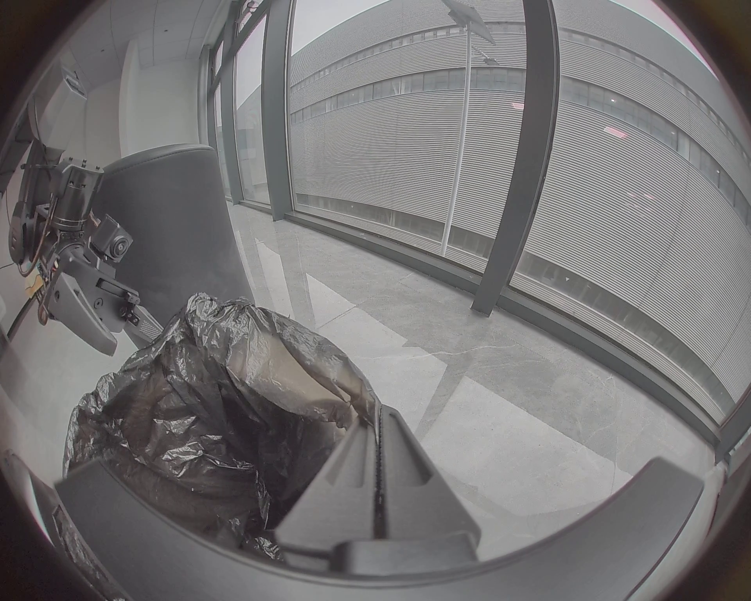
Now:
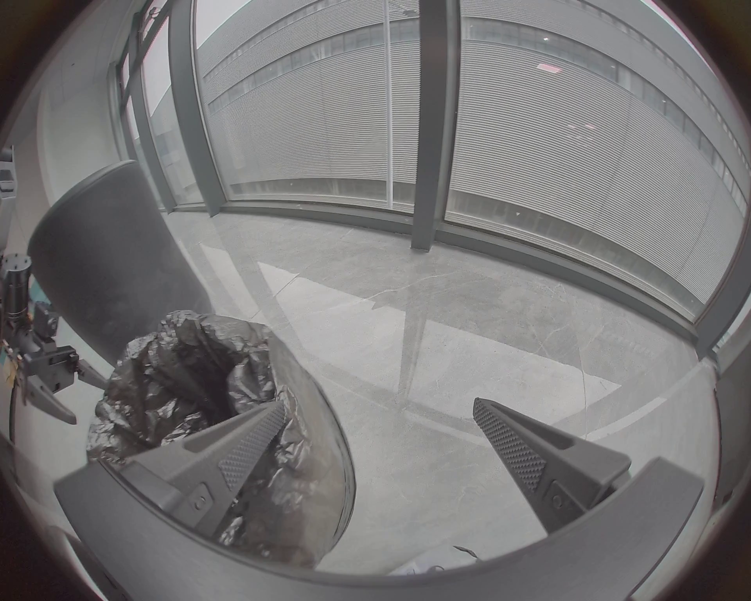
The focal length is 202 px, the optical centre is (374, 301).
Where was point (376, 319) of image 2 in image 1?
[426, 383]
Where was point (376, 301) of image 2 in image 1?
[428, 361]
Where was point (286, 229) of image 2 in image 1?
[346, 255]
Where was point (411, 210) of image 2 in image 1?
[477, 267]
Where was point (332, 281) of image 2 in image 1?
[385, 326]
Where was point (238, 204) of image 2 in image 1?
[303, 217]
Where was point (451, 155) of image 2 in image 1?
[532, 221]
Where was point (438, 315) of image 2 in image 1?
[490, 393]
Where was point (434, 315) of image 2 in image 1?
[486, 392]
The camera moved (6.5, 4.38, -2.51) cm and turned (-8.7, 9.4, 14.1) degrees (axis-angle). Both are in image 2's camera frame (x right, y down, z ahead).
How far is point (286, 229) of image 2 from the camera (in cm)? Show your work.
Match in image 1: (346, 255)
Lens distortion: small
Without the rotation = (346, 255) rotated by (8.7, -9.4, -14.1) degrees = (294, 232)
Disparity in x = 294 - 286 = 8 px, too small to triangulate
Depth ~ 81.7 cm
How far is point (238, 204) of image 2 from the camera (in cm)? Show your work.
Match in image 1: (303, 217)
Lens distortion: too large to triangulate
Depth ~ 105.4 cm
